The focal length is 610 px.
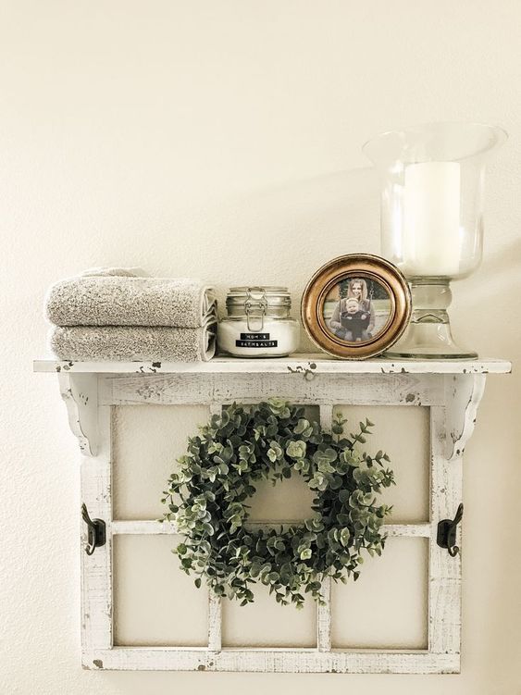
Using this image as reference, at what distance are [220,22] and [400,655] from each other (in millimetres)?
1165

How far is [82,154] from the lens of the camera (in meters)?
1.10

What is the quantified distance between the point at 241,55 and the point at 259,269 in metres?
0.38

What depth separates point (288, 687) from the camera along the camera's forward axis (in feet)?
3.62

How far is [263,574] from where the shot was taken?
3.25 feet

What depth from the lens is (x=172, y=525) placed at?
1083mm

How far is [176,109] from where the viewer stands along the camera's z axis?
109cm

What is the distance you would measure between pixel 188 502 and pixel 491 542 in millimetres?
548

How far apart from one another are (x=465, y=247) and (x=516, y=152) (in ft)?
0.87

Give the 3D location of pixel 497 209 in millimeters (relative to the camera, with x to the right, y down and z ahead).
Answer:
(416, -242, 1072)

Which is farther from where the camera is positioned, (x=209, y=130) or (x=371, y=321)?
(x=209, y=130)

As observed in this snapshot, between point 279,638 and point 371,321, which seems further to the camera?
point 279,638

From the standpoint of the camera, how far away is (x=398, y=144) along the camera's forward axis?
3.09ft

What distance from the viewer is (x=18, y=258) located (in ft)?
3.63

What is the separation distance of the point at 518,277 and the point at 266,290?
1.51ft

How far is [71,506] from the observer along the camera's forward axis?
1.12 m

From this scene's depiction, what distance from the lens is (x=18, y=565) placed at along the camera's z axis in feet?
3.69

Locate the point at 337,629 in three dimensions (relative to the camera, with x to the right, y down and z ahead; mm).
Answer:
(138, 507, 1097)

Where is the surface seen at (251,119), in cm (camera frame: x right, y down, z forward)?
(-2, -40, 109)

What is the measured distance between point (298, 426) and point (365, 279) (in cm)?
26

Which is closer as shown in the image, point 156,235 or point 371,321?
point 371,321
